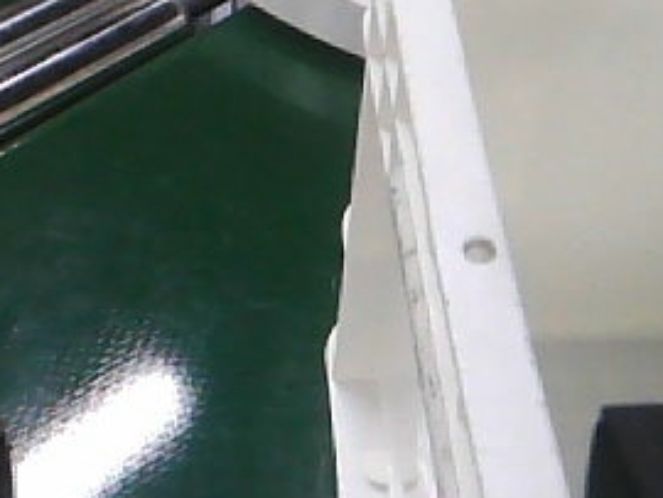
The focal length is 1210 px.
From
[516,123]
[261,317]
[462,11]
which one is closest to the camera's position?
[462,11]

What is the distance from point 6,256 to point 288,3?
187 millimetres

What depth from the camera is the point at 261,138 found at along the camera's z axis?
558 millimetres

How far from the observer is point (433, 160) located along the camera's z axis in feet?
0.810

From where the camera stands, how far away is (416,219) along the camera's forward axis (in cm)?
26.3

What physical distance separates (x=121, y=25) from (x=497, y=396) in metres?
0.440

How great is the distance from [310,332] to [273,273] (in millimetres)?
33

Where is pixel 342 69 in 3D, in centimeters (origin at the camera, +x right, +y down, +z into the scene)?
(0.5, -8.7, 59.0)

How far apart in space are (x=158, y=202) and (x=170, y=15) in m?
0.131

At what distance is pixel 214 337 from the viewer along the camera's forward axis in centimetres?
48.5

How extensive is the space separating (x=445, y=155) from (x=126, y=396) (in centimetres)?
25.2

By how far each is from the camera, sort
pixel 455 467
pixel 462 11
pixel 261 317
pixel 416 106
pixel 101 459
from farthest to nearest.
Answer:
pixel 261 317
pixel 101 459
pixel 462 11
pixel 416 106
pixel 455 467

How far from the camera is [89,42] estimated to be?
0.598 m

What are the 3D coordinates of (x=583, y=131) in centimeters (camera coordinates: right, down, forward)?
(8.1, -3.8, 39.2)

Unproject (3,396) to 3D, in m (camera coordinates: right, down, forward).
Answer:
(-0.125, 0.056, 0.461)

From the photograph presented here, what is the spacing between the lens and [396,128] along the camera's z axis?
28.3 cm

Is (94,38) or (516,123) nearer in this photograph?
(516,123)

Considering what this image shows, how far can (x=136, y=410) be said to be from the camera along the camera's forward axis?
0.461 metres

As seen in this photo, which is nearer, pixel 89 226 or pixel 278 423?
pixel 278 423

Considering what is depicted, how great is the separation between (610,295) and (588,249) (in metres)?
0.031

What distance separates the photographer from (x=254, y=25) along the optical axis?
611 mm

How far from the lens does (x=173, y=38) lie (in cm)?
60.6

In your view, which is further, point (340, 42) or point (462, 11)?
point (340, 42)
